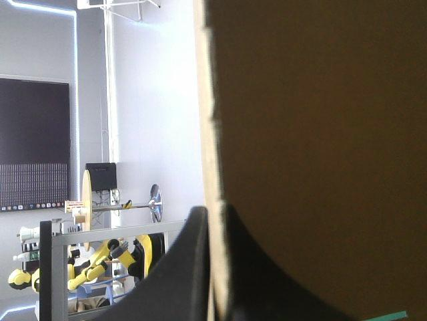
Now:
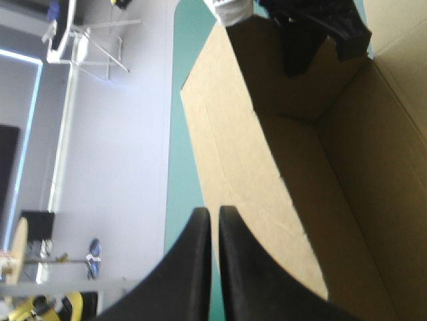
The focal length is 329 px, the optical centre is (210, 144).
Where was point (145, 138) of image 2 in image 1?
[186, 78]
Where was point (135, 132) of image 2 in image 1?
[176, 73]
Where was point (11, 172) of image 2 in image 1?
[69, 128]
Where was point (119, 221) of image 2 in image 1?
[173, 165]
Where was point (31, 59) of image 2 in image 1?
[65, 11]
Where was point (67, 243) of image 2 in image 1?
[131, 190]
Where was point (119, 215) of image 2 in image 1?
[172, 159]
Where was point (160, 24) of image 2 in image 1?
out of view
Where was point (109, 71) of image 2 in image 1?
[140, 9]
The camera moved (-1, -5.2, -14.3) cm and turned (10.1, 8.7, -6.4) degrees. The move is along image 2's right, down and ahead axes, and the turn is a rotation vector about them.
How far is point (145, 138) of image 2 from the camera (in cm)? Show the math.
Same point in image 1: (186, 78)
Lens distortion: small
Without the rotation = (186, 78) rotated by (-10.1, -8.7, 6.4) degrees = (140, 131)
Parallax in y = 131 − 138 = -7 px, too small to triangulate
Depth ≈ 275.9 cm
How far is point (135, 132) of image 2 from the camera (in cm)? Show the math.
Same point in image 1: (176, 73)
Lens distortion: small
Without the rotation = (176, 73) rotated by (-10.1, -8.7, 6.4) degrees = (131, 125)
Parallax in y = 125 − 132 = -7 px, too small to triangulate
Depth ≈ 294.0 cm
